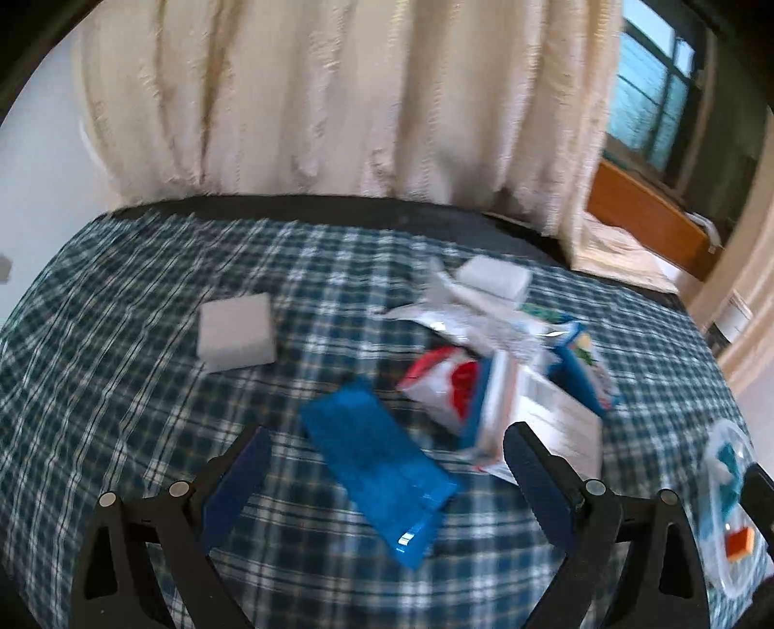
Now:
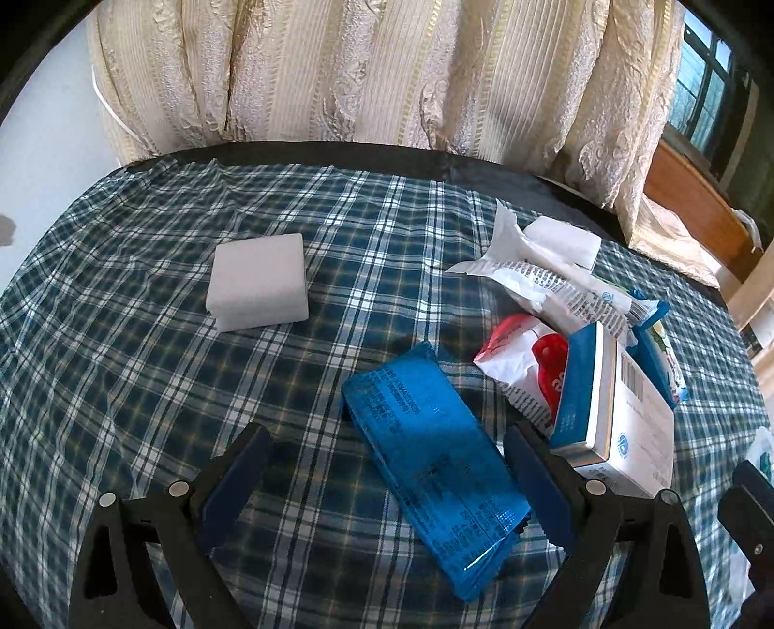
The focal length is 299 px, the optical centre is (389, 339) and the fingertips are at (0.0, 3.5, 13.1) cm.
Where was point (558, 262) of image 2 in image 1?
[478, 300]
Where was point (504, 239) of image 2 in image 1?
[433, 285]
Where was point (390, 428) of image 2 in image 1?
[339, 441]
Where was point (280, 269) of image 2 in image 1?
[252, 324]
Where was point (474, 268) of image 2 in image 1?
[405, 313]
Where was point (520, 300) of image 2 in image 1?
[445, 335]
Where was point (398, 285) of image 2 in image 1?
[346, 330]
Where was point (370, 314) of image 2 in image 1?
[322, 355]
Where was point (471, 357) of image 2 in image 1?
[403, 385]
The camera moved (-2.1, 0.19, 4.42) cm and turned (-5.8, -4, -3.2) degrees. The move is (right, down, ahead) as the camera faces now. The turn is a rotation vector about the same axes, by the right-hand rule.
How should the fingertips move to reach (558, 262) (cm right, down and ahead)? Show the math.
In image 1: (478, 300)
Lens distortion: too large to triangulate
Depth ≈ 15.3 cm
Right of the camera ≈ 10.0 cm
Down from the camera ≈ -4.6 cm
From the fingertips = (right, down, depth) - fingertips = (10.0, -4.6, 15.3) - (0.0, 3.5, 13.1) = (10.0, -8.1, 2.2) cm
Between the fingers? no
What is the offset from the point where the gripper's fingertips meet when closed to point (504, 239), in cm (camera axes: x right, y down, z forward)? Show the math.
In image 1: (433, 285)
Lens distortion: too large to triangulate
Depth ≈ 17.6 cm
Right of the camera ≈ 7.5 cm
Down from the camera ≈ -6.5 cm
From the fingertips = (right, down, depth) - fingertips = (7.5, -6.5, 17.6) - (0.0, 3.5, 13.1) = (7.5, -10.0, 4.5) cm
Between the fingers? no
